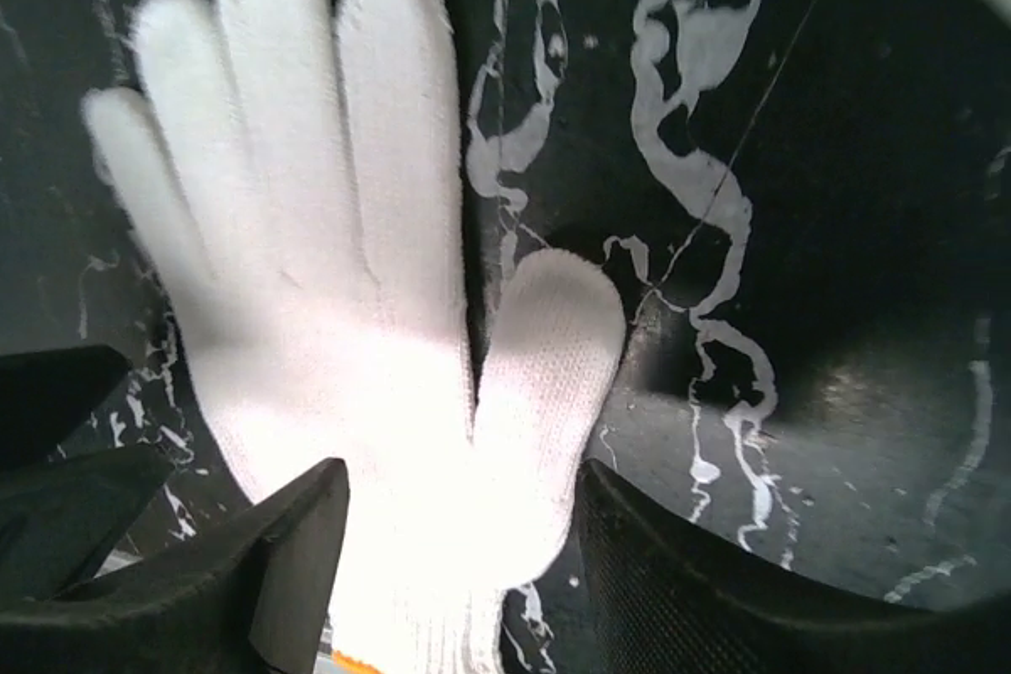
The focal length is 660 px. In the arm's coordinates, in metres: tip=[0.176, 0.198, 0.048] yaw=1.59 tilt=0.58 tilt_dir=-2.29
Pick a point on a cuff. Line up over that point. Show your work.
Cuff: at (422, 642)
Spot straight below the gripper: (510, 418)
Error right in the image ≈ -0.028 m
Error up in the image ≈ -0.094 m
Image right, in the arm's axes = (cos(yaw), sin(yaw)) = (cos(1.59), sin(1.59)) = (-0.019, 1.000)
Image up, in the arm's axes = (-sin(yaw), cos(yaw)) = (-1.000, -0.019)
Move = error right × image right + error up × image up = -0.028 × (-0.019, 1.000) + (-0.094) × (-1.000, -0.019) = (0.095, -0.026) m
New position = tip + move = (0.176, 0.198) + (0.095, -0.026) = (0.271, 0.172) m
Length of the move = √(0.095² + (-0.026)²) = 0.098 m
Lined up to begin with (within 0.02 m)? 0.098 ≥ 0.02, so no
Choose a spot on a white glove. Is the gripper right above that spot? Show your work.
White glove: at (290, 194)
Spot straight below the gripper: (510, 418)
Error right in the image ≈ -0.066 m
Error up in the image ≈ 0.050 m
Image right, in the arm's axes = (cos(yaw), sin(yaw)) = (cos(1.59), sin(1.59)) = (-0.019, 1.000)
Image up, in the arm's axes = (-sin(yaw), cos(yaw)) = (-1.000, -0.019)
Move = error right × image right + error up × image up = -0.066 × (-0.019, 1.000) + 0.050 × (-1.000, -0.019) = (-0.049, -0.067) m
New position = tip + move = (0.176, 0.198) + (-0.049, -0.067) = (0.127, 0.131) m
Length of the move = √((-0.049)² + (-0.067)²) = 0.083 m
Lined up (within 0.02 m)? 0.083 ≥ 0.02, so no
